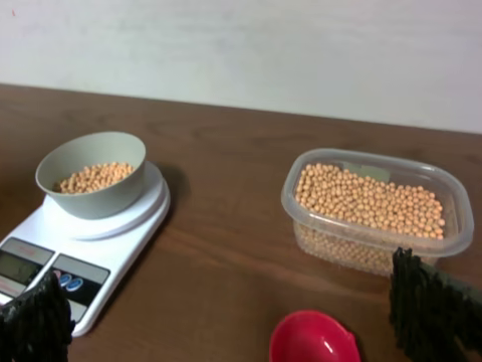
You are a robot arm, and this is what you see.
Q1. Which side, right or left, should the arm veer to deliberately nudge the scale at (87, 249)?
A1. left

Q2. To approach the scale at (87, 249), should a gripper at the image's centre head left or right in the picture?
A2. left

